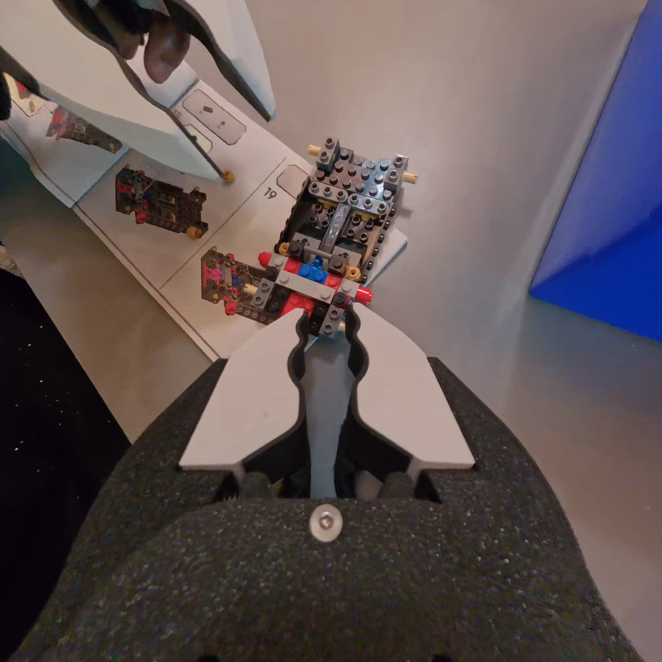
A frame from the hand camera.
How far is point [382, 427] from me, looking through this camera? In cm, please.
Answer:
7.1 cm.
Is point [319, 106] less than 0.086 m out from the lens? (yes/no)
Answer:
No.
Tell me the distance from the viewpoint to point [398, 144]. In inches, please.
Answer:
6.7 in.
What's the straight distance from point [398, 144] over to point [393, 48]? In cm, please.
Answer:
7.0 cm.
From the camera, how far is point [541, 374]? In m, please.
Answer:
0.139 m.
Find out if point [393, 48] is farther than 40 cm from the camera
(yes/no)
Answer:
No.
